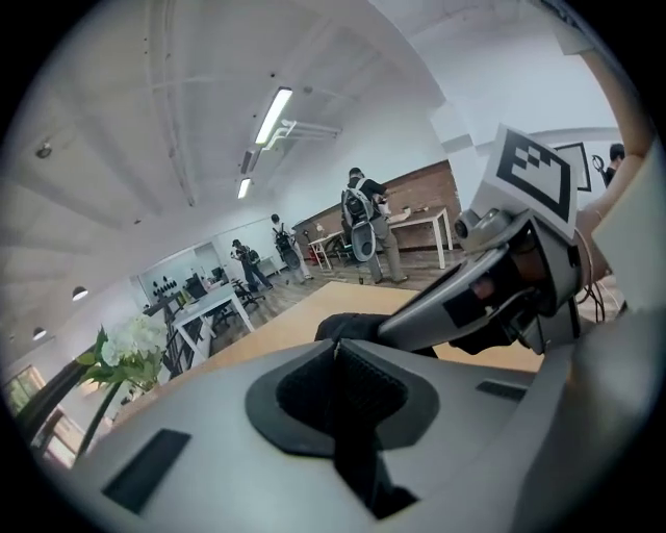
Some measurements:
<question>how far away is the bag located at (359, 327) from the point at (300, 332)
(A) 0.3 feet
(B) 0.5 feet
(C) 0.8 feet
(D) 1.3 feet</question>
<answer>(D) 1.3 feet</answer>
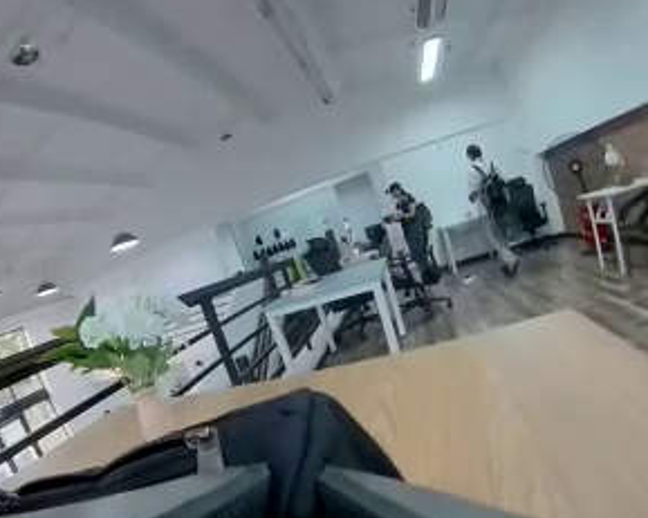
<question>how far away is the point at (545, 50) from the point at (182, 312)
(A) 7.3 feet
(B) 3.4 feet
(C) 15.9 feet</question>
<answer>(C) 15.9 feet</answer>
